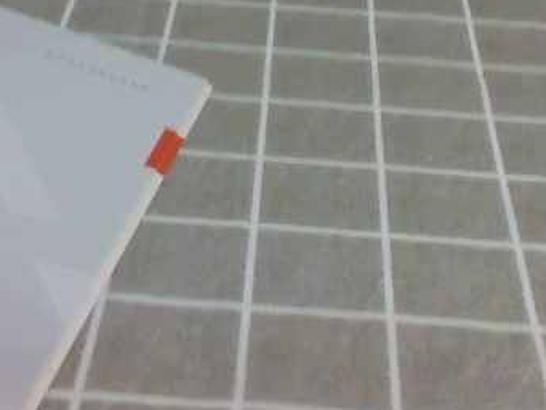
is the spot at <388, 252> further away than 50cm from cam

No.

Tell me if the spot at <253, 160> is beyond 90cm from the camera.

No.

How far into the scene is the spot at <18, 335>, counting from the camera, in centimeters? Tell me briefly.

It's 29.4cm away.

Depth difference? the spot at <345, 84> vs. the spot at <181, 242>. (Unit: centimeters) Tell me briefly.

7.6cm, approximately.

For this image, determine the depth of the spot at <74, 335>. (Unit: centimeters) Tell me briefly.

Somewhere near 29.7cm.

how far away is the spot at <253, 160> from the spot at <18, 335>
(Unit: centimeters) Tell me briefly.

Around 11.5cm.

